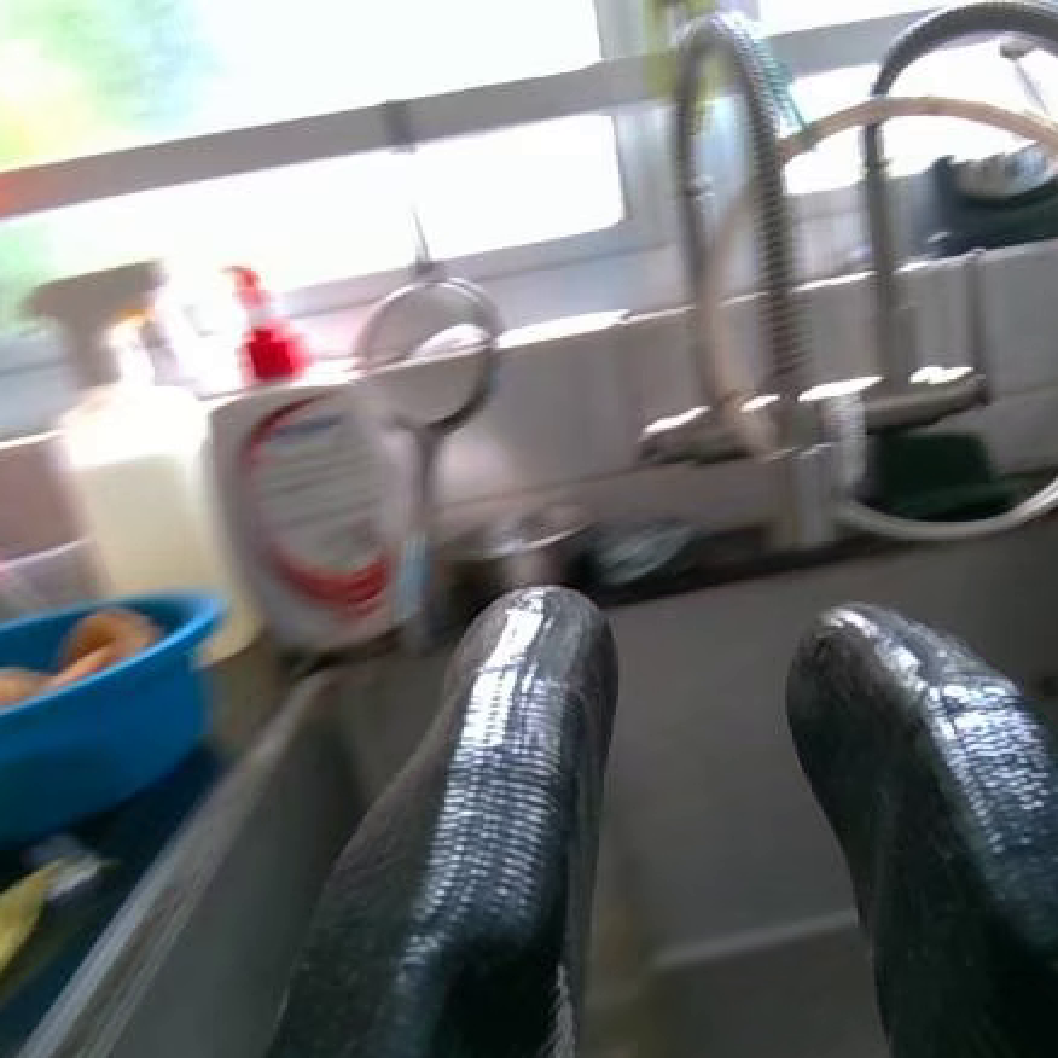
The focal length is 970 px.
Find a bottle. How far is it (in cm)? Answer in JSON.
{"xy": [131, 445], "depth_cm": 46.9}
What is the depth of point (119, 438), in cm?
46.8
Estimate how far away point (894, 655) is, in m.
0.082
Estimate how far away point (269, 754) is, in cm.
38.8
